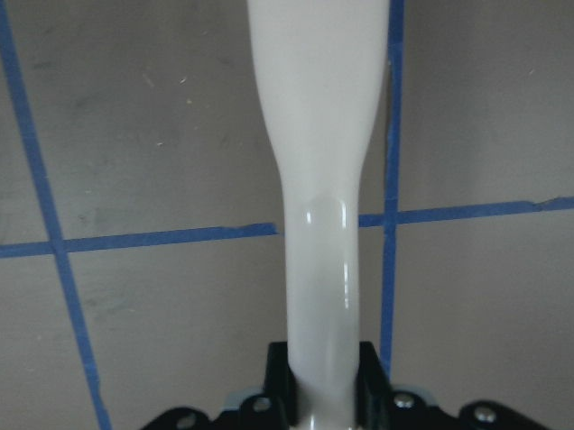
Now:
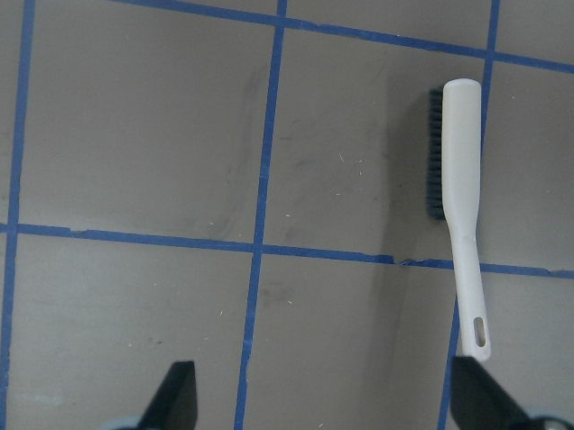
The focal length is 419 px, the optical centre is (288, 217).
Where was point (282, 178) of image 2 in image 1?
[58, 133]
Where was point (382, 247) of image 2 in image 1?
[252, 213]
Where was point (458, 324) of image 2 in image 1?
[391, 302]
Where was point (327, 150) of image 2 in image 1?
[119, 72]
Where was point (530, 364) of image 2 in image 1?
[507, 336]
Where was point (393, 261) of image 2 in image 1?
[274, 231]
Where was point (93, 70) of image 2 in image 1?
out of view
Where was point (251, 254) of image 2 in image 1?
[52, 256]
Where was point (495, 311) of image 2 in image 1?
[449, 275]
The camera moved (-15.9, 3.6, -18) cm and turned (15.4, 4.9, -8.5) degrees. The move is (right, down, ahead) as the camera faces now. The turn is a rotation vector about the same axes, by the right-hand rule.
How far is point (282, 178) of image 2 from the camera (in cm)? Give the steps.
In image 1: (58, 133)
Lens distortion: small
With the camera's turn undone = (58, 133) rotated by (-15.4, -4.9, 8.5) degrees = (24, 209)
Parallax in x = 24 − 282 = -258 px
Pixels from centre = 24 − 288 = -264 px
Depth = (focal length × move right − pixels from centre × move ahead) / parallax = (419 × (-15.9) − (-264) × (-18)) / (-258) = (-6662.1 − 4752) / (-258) = -11414.1 / (-258) = 44.2 cm
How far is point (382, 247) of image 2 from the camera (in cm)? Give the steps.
In image 1: (252, 213)
Lens distortion: small
With the camera's turn undone = (252, 213) rotated by (-15.4, -4.9, 8.5) degrees = (206, 320)
Parallax in x = 206 − 382 = -176 px
Pixels from centre = 206 − 288 = -82 px
Depth = (focal length × move right − pixels from centre × move ahead) / parallax = (419 × (-15.9) − (-82) × (-18)) / (-176) = (-6662.1 − 1476) / (-176) = -8138.1 / (-176) = 46.2 cm
